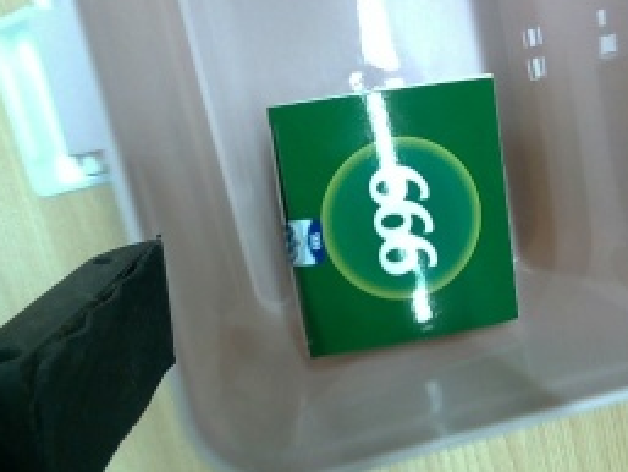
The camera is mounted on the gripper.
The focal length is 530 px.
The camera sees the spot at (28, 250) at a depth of 25cm.
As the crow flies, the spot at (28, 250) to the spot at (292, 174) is 15cm.
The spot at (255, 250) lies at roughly 25cm from the camera.
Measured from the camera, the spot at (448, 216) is 17cm away.
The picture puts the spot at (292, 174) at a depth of 17cm.
